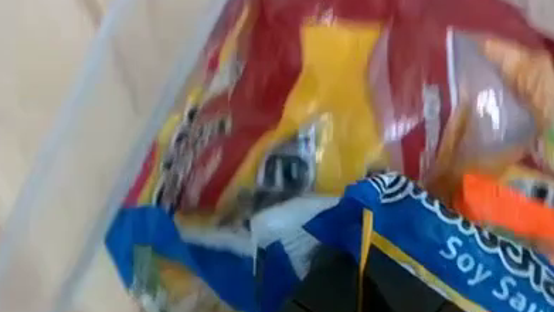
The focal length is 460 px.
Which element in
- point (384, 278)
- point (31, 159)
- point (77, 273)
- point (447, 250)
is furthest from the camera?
point (77, 273)

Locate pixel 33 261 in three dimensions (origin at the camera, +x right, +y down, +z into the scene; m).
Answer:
(-0.112, 0.049, 0.218)

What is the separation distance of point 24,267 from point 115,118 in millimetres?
82

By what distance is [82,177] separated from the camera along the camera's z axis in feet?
0.69

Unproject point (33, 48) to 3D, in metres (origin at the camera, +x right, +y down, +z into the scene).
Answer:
(-0.096, -0.042, 0.191)

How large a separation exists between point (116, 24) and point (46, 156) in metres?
0.06

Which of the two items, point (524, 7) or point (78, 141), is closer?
point (78, 141)

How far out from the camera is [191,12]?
0.20 meters

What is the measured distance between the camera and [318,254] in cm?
10.1

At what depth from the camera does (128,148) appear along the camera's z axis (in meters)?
0.21

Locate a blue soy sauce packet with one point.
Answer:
[459, 273]

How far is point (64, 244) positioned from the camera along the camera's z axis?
8.60 inches

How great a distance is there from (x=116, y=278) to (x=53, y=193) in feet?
0.17

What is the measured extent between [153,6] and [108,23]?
19mm

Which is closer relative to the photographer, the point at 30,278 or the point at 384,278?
the point at 384,278

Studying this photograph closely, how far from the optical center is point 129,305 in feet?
0.78

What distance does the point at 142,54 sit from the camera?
0.20 meters

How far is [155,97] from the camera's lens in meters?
0.21
